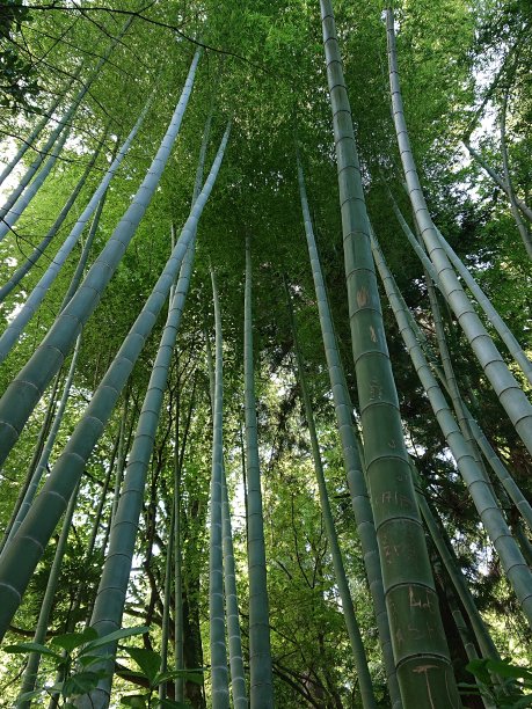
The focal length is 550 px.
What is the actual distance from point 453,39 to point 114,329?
15.7 ft

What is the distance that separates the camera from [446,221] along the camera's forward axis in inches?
264

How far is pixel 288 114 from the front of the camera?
565cm

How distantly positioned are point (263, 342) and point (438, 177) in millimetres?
3088

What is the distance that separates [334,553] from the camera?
3.85 metres

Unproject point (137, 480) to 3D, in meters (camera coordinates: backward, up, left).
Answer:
(-2.38, -0.54, 0.55)

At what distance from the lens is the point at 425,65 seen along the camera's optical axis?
5.88m

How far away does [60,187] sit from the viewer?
666 centimetres

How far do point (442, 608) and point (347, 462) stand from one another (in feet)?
9.54

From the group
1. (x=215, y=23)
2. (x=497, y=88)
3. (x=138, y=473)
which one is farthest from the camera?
(x=497, y=88)

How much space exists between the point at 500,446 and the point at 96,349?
455 cm

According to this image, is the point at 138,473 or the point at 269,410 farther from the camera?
the point at 269,410

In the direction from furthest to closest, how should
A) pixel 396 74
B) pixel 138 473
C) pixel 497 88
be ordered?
1. pixel 497 88
2. pixel 396 74
3. pixel 138 473

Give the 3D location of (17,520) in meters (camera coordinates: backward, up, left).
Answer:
(-3.64, -1.09, 1.63)

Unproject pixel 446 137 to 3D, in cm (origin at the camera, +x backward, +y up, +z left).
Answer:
(-672, 264, -219)

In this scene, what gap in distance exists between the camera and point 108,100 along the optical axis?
4625 mm

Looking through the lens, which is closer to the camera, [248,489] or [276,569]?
[248,489]

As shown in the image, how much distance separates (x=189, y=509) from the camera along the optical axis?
7.46m

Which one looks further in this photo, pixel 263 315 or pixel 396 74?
pixel 263 315

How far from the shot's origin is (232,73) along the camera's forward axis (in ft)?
17.8

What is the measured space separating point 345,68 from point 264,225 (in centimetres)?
170

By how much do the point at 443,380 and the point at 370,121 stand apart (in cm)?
274

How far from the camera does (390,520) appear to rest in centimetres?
109
